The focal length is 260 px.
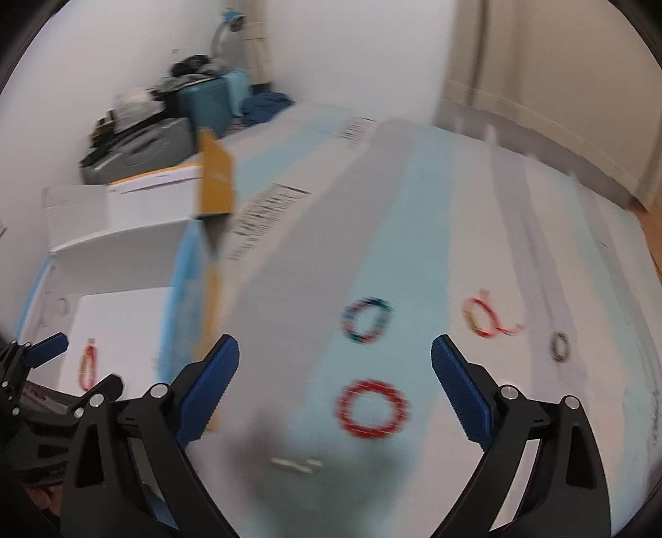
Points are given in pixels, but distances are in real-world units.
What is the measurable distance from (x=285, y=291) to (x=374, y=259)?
0.155 metres

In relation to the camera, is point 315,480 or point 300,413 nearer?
point 315,480

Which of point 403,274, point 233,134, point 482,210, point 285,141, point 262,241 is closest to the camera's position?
point 403,274

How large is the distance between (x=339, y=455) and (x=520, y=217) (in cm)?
68.0

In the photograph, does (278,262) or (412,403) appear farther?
(278,262)

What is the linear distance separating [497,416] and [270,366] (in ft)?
0.872

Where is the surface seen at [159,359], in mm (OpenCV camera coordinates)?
(-142, 72, 157)

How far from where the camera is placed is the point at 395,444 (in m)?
0.224

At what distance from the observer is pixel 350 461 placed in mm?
211

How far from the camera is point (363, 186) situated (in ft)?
1.944

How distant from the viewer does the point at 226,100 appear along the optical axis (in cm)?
85.7

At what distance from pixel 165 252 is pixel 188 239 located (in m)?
0.088

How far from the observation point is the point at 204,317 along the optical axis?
272 mm

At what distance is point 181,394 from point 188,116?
109.5cm

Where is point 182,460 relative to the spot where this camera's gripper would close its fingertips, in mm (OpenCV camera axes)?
(-38, 9, -90)

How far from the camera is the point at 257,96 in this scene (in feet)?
3.106

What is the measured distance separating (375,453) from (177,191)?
58.4 cm

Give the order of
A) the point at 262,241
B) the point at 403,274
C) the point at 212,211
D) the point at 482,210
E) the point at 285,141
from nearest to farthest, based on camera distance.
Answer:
the point at 212,211 < the point at 403,274 < the point at 262,241 < the point at 482,210 < the point at 285,141

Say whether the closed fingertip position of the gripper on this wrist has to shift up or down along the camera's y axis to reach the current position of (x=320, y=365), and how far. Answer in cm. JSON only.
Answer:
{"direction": "down", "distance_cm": 7.7}

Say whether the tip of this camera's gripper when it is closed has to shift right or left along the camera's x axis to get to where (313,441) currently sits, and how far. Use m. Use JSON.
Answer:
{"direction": "left", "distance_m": 0.027}

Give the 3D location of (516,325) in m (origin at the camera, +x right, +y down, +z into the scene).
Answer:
(0.282, 0.089, 0.324)

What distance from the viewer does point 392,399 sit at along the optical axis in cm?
25.8

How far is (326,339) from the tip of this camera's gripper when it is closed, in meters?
0.189

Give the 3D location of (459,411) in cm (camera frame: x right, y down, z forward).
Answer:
(4.7, 5.4, 7.8)

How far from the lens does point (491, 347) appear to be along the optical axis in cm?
30.1

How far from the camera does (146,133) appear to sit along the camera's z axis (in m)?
0.620

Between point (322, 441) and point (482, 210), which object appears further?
point (482, 210)
